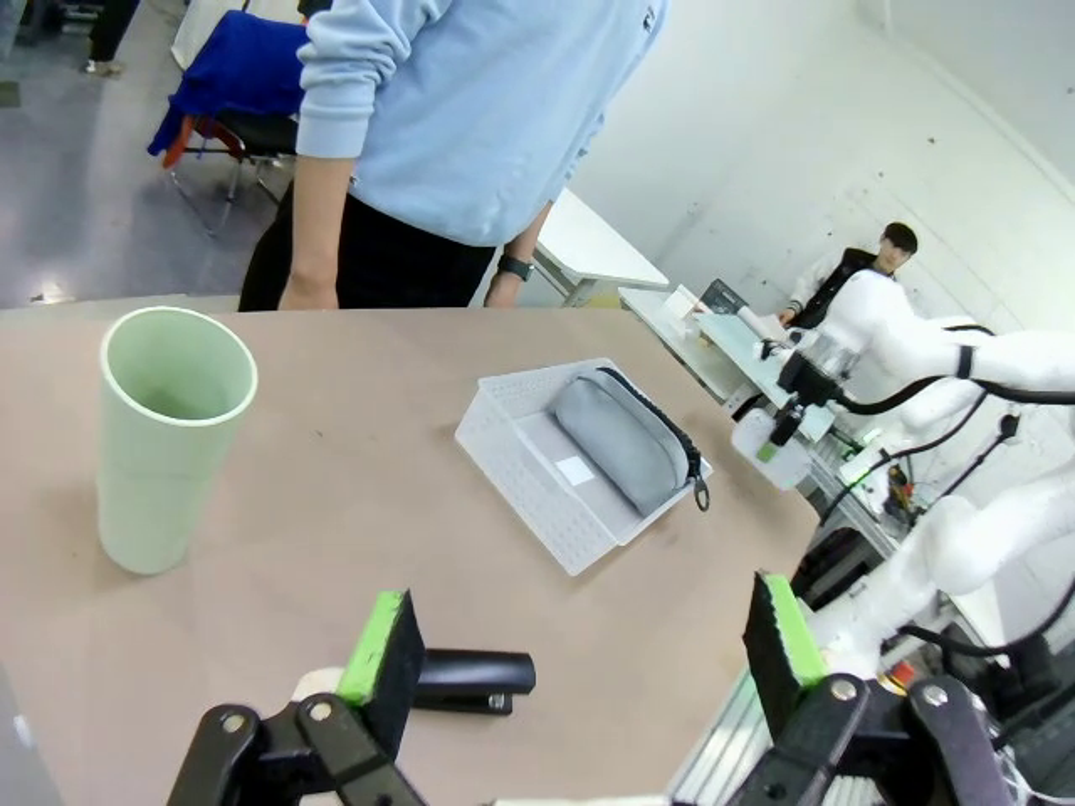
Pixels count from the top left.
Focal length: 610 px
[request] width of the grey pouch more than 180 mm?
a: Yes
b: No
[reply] b: No
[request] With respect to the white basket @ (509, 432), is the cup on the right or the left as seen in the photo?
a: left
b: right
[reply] a: left
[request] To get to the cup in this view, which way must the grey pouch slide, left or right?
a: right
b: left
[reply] b: left
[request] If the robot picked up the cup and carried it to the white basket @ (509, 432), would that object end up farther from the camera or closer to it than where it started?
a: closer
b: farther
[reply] b: farther
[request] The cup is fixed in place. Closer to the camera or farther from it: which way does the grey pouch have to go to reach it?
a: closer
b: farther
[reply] a: closer
